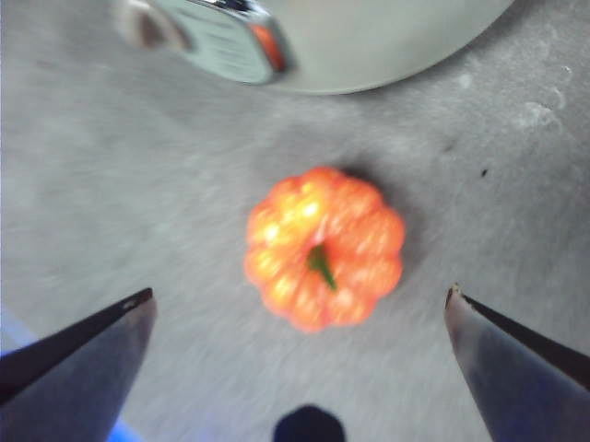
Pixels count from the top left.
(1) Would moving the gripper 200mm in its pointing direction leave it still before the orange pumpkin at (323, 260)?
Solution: No
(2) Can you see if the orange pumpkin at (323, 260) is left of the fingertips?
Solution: No
